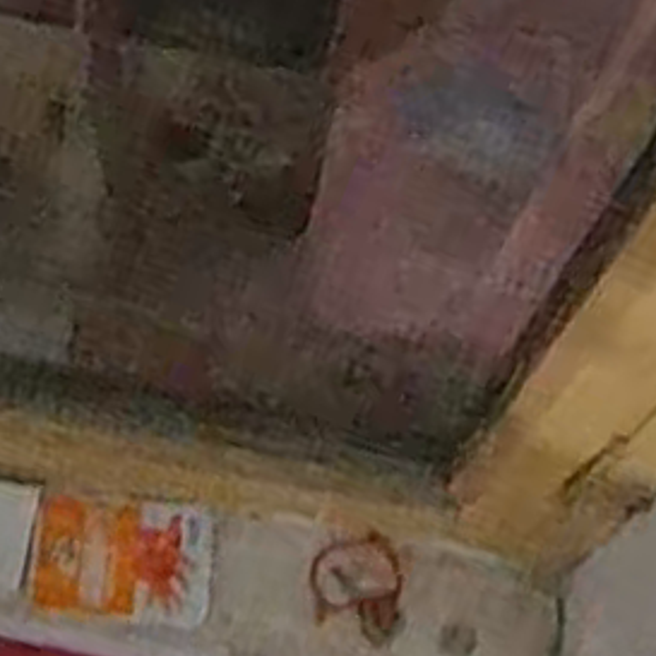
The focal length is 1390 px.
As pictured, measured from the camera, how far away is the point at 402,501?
75.4cm

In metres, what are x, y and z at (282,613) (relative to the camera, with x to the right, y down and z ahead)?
(-0.024, 0.152, 0.741)

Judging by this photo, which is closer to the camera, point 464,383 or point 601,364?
point 601,364

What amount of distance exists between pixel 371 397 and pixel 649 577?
0.172m

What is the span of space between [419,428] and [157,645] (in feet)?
0.593

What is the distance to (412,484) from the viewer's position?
0.752m

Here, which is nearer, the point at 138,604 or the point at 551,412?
the point at 551,412

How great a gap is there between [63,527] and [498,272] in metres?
0.268

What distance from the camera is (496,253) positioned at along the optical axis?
74.0cm

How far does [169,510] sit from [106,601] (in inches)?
2.35

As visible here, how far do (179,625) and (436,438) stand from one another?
0.556 ft

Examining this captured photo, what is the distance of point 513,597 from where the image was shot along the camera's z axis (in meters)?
0.757

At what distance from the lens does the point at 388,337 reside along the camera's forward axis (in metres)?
0.755

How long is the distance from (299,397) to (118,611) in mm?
151

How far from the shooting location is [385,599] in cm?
75.4

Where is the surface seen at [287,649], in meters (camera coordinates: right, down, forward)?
(-0.022, 0.172, 0.740)

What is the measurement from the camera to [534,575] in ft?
2.480

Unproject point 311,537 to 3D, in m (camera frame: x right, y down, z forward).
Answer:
(-0.009, 0.112, 0.749)

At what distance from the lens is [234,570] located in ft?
2.446

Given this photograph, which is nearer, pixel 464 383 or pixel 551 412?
pixel 551 412

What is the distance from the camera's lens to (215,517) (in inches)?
29.74
